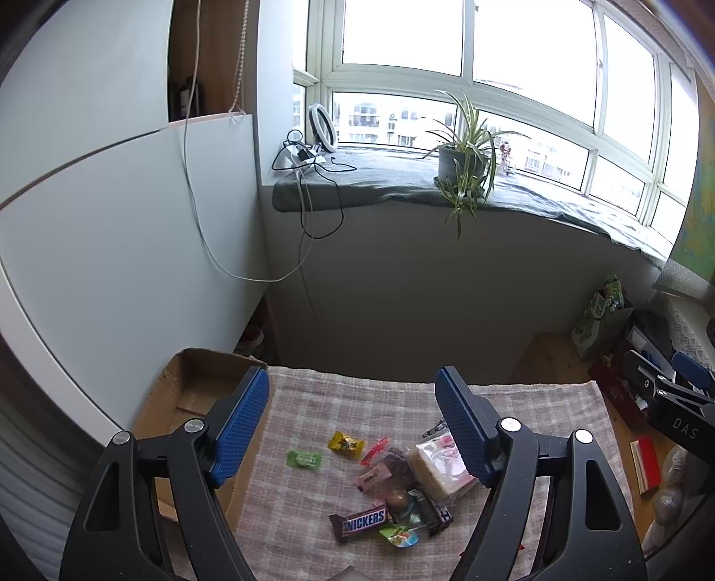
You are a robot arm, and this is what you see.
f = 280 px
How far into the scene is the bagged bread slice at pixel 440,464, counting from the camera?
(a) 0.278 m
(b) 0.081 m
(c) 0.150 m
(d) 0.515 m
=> (a)
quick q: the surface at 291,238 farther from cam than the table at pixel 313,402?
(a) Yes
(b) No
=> (a)
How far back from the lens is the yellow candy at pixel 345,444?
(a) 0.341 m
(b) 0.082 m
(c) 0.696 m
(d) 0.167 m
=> (a)
